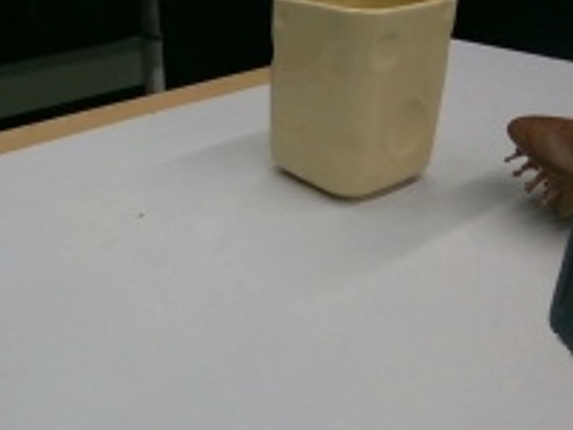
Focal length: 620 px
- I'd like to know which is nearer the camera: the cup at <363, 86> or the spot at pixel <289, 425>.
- the spot at pixel <289, 425>
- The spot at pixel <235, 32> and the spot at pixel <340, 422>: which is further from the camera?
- the spot at pixel <235, 32>
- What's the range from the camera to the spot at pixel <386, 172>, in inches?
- 14.8 inches
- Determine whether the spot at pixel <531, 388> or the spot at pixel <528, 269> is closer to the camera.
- the spot at pixel <531, 388>
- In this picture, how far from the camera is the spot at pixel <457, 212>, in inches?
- 14.7 inches
